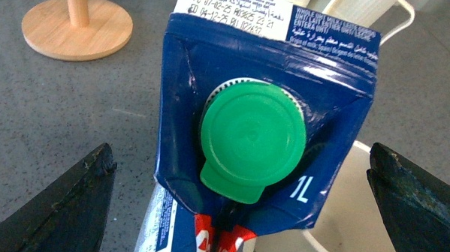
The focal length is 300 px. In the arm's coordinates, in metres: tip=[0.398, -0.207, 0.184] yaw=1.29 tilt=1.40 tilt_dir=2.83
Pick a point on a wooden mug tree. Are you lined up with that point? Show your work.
Wooden mug tree: at (78, 27)
Where the gripper would land if lowered vertically: (236, 148)
Offset right in the picture ≈ -0.144 m
Offset up in the picture ≈ 0.262 m
Picture right, in the arm's axes = (cos(yaw), sin(yaw)) = (cos(1.29), sin(1.29)) = (0.277, 0.961)
Picture up, in the arm's axes = (-sin(yaw), cos(yaw)) = (-0.961, 0.277)
Move = offset right × picture right + offset up × picture up = -0.144 × (0.277, 0.961) + 0.262 × (-0.961, 0.277) = (-0.292, -0.066) m
New position = tip + move = (0.398, -0.207) + (-0.292, -0.066) = (0.106, -0.273) m
Distance to move = √((-0.292)² + (-0.066)²) = 0.299 m
Lined up (within 0.02 m)? 0.299 ≥ 0.02, so no
